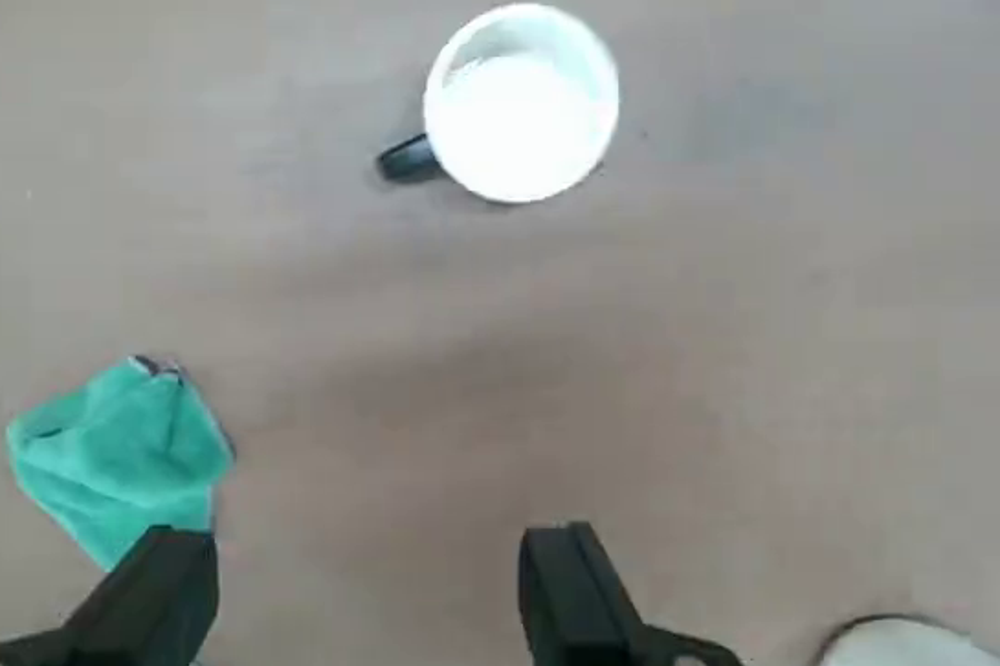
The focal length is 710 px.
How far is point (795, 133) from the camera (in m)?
0.443
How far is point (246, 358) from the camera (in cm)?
46.4
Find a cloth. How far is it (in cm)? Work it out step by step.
Pixel: (122, 455)
Opposite edges: (45, 509), (214, 420)
Size in the image = sqrt((214 - 45)^2 + (509 - 420)^2) = 191 px
True size: about 12.2 cm
Depth = focal length * true size / size in the image = 710 * 12.2 / 191 = 45.4 cm
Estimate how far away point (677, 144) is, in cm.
44.3
